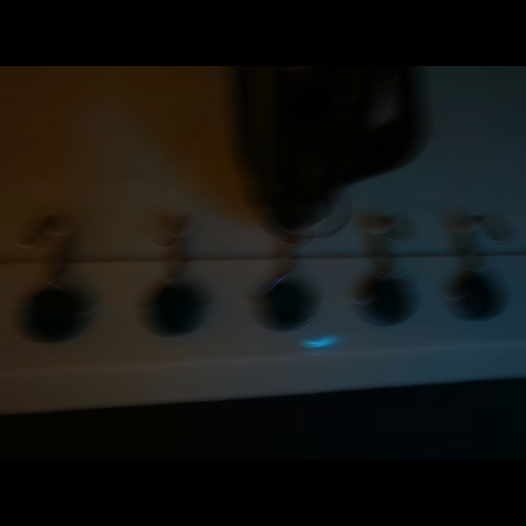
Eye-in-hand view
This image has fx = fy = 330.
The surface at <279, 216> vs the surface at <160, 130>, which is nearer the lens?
the surface at <279, 216>

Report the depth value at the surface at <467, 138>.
about 12.9 cm

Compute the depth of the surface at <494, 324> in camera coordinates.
about 12.2 cm

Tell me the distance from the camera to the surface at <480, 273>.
about 12.0 cm

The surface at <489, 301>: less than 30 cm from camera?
yes

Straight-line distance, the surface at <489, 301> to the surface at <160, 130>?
about 13.5 cm

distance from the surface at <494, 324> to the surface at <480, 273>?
about 2.1 cm

